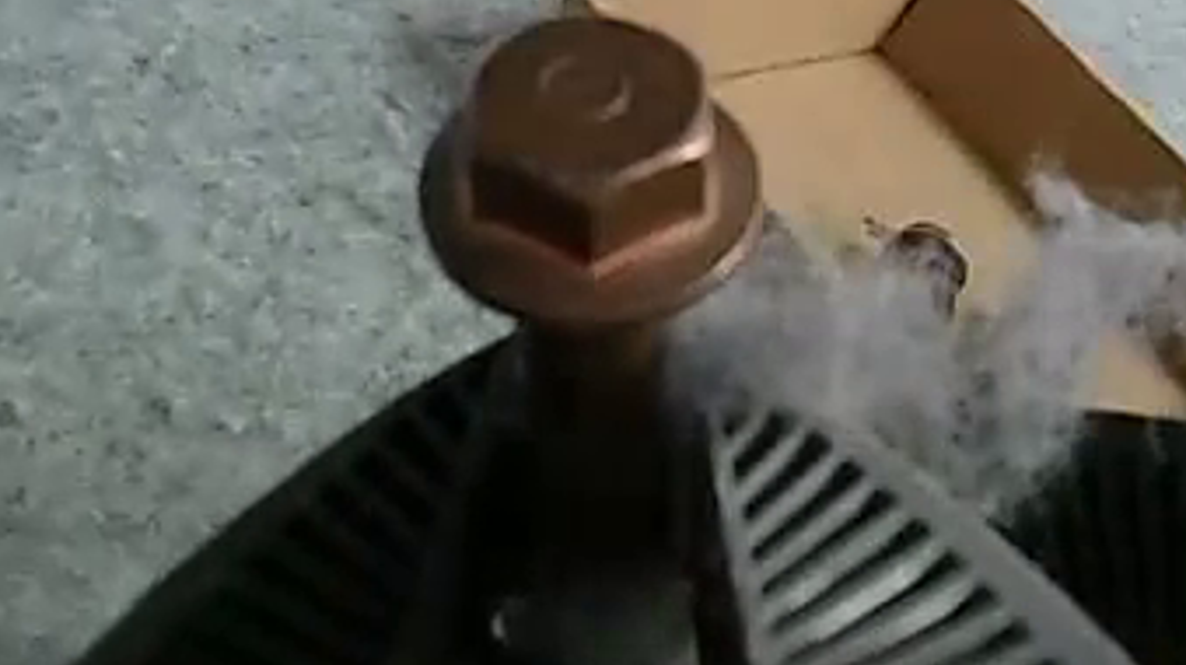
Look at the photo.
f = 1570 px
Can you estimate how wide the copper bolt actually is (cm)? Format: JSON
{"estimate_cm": 2.1}
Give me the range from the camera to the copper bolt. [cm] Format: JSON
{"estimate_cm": 9.8}
